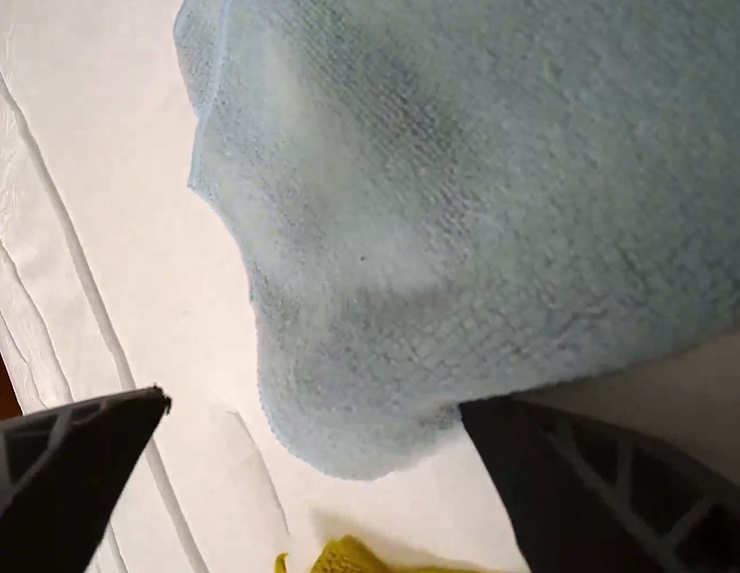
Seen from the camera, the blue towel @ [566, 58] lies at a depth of 0.084 meters.
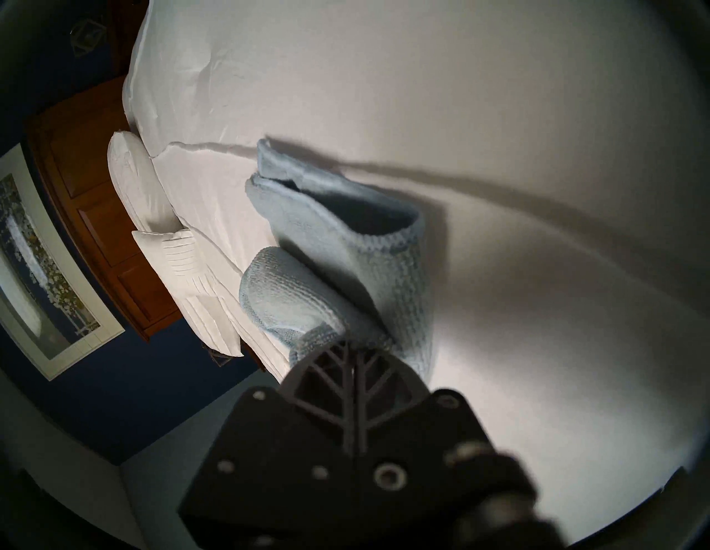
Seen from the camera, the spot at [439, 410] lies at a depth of 0.069 meters.
